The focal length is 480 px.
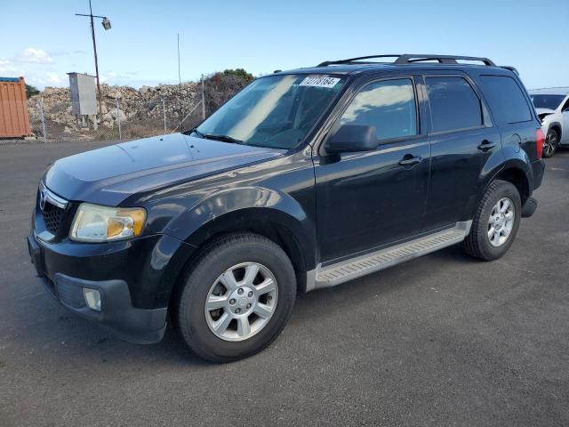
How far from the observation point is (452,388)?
9.15 feet

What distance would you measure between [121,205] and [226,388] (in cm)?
122

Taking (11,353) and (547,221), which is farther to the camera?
(547,221)

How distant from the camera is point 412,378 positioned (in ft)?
9.48

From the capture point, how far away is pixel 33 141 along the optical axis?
59.3 ft

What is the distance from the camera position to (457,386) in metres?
2.81

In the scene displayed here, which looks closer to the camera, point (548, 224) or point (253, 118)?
point (253, 118)

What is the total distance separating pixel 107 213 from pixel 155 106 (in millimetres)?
29255

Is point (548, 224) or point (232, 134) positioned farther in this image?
point (548, 224)

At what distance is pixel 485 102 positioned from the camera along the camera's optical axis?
15.1 ft

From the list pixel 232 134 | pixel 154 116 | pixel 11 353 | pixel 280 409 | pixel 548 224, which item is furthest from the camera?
pixel 154 116

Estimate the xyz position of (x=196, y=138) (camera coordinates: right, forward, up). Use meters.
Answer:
(-0.74, 3.99, 0.63)

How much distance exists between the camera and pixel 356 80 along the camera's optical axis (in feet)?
11.9

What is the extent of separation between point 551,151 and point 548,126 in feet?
2.78

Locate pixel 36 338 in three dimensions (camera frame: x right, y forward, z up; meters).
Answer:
(-1.75, 3.37, -0.88)

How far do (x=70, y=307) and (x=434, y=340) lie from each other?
2393 millimetres

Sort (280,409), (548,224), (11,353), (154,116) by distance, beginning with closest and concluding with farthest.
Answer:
(280,409), (11,353), (548,224), (154,116)

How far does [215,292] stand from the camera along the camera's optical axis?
2994 mm

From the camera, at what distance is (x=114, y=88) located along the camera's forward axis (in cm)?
3500

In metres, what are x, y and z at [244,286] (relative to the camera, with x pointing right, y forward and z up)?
(-0.25, 3.04, -0.46)

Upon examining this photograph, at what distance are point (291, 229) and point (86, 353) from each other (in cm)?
160

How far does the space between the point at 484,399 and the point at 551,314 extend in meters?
1.44

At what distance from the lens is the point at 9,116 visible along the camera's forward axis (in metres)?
17.9
